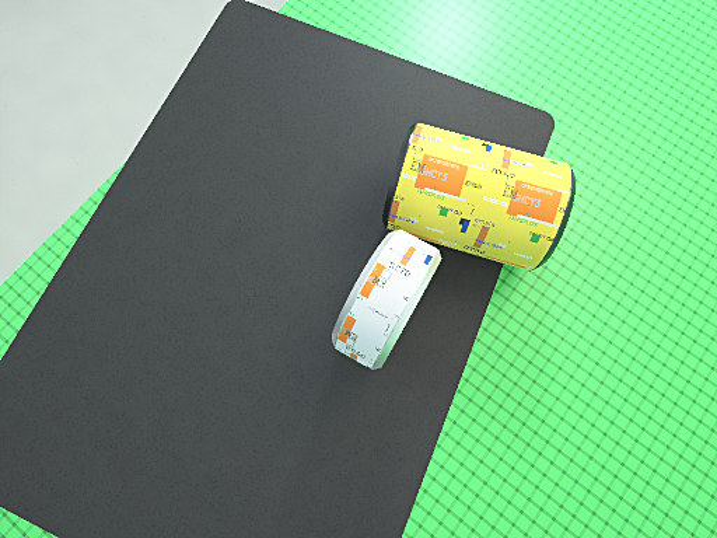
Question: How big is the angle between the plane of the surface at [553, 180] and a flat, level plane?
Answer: 12 deg.

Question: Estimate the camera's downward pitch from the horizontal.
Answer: 74 deg.

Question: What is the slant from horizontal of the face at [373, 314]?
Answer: 27 deg.

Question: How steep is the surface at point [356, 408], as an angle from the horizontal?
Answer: 0 deg.

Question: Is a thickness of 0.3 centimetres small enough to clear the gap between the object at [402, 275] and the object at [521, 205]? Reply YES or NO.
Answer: YES.

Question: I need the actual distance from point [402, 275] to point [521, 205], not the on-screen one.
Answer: 8.9 centimetres.

